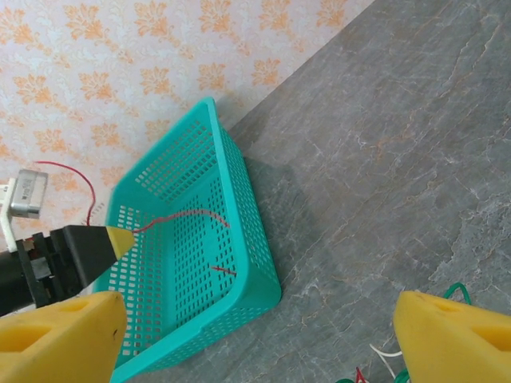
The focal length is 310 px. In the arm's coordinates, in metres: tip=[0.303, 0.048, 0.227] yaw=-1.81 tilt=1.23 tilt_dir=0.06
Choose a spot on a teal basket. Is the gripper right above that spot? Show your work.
Teal basket: at (184, 303)
Where the gripper would land: (455, 379)
Offset right in the image ≈ -0.314 m
Offset up in the image ≈ 0.118 m
Image right, in the arm's axes = (cos(yaw), sin(yaw)) = (cos(-1.81), sin(-1.81)) = (-0.237, -0.972)
Image up, in the arm's axes = (-sin(yaw), cos(yaw)) = (0.972, -0.237)
Move = offset right * image right + offset up * image up = -0.314 * (-0.237, -0.972) + 0.118 * (0.972, -0.237) = (0.189, 0.277) m
Target = tip + move = (0.303, 0.048) + (0.189, 0.277) = (0.492, 0.325) m
Length of the move = sqrt(0.189^2 + 0.277^2) = 0.335 m
Lined up (within 0.02 m)? 0.335 >= 0.02, so no
